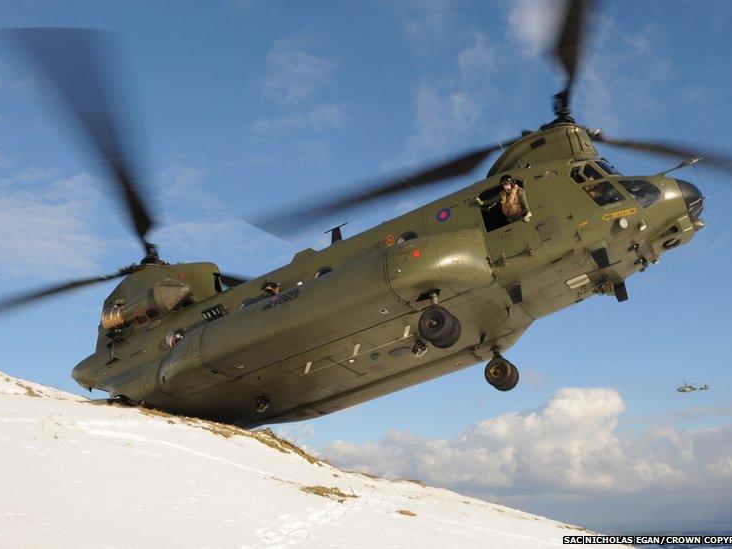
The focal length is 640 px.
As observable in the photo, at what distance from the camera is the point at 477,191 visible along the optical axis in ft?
45.0

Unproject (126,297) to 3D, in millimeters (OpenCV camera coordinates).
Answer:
(-7160, 688, 19322)

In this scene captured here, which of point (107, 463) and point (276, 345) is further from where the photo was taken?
point (276, 345)

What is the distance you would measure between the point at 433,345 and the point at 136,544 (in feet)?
28.3

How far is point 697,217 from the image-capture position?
491 inches

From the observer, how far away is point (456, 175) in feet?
47.8

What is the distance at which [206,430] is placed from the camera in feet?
43.0

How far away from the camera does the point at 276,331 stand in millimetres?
14115

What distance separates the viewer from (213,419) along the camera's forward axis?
17200 mm

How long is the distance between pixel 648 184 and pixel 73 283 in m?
16.0

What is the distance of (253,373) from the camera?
15297mm

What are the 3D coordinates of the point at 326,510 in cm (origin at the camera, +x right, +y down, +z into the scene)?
(-54, 321, 873)

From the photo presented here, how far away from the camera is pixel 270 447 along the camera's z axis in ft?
45.7

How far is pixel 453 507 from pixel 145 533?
8.88m

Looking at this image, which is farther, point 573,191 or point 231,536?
point 573,191

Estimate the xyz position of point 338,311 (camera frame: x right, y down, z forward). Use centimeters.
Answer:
(-57, 77, 1336)

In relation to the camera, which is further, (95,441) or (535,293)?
(535,293)

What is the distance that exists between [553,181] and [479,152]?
2234 millimetres

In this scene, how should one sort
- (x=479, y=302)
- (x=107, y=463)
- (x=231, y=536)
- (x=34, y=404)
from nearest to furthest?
(x=231, y=536) → (x=107, y=463) → (x=34, y=404) → (x=479, y=302)

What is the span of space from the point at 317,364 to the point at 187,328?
14.9 feet

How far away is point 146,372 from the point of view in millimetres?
17036

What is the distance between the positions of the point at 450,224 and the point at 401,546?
775 cm

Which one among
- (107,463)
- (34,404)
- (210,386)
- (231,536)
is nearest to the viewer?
(231,536)
